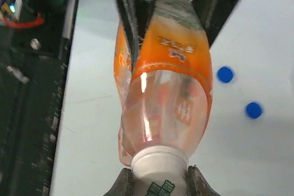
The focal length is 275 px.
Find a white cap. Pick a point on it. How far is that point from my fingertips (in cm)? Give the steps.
Where the fingertips would meet: pixel (162, 172), depth ≈ 14.9 cm
White cap: pixel (160, 177), depth ≈ 12.8 cm
Forward = object depth - fingertip depth = 12.8 - 14.9 = -2.1 cm
Right of the fingertips ≈ -0.1 cm
Down from the fingertips ≈ 0.0 cm
Distance = sqrt(forward^2 + right^2 + down^2) = sqrt((-2.1)^2 + (-0.1)^2 + 0.0^2) = 2.1 cm
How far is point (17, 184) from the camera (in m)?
0.364
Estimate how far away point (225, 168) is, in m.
0.455
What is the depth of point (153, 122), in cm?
14.4
